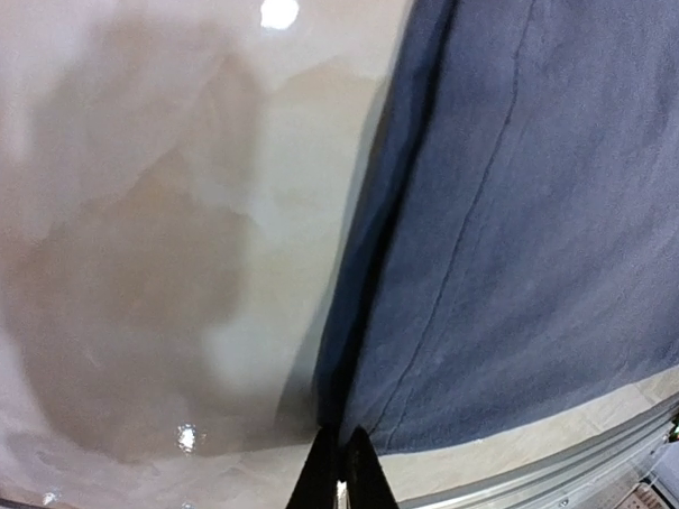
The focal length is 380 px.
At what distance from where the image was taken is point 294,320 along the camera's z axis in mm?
78

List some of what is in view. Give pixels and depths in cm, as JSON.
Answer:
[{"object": "shirt", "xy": [523, 209], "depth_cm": 8.6}]

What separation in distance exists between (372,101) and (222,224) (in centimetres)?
3.4

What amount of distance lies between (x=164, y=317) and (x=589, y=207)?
11.4 centimetres

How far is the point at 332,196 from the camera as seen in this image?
0.226ft

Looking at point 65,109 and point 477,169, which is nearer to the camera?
point 65,109

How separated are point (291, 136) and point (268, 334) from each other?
0.040 meters

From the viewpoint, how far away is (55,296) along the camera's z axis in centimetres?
5.9

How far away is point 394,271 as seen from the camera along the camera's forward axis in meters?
0.080

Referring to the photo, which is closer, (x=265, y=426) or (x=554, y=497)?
(x=265, y=426)

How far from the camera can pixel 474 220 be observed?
0.081 metres

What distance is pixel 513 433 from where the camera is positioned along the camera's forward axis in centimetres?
13.8

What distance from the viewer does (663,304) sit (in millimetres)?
148

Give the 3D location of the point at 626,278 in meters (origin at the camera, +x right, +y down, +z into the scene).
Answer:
(0.114, 0.010, 0.122)

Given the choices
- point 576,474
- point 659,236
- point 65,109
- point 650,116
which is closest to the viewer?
point 65,109

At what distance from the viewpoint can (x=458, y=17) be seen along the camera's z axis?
0.195 feet

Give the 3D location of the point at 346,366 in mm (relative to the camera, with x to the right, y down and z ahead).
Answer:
(2, 26, 88)
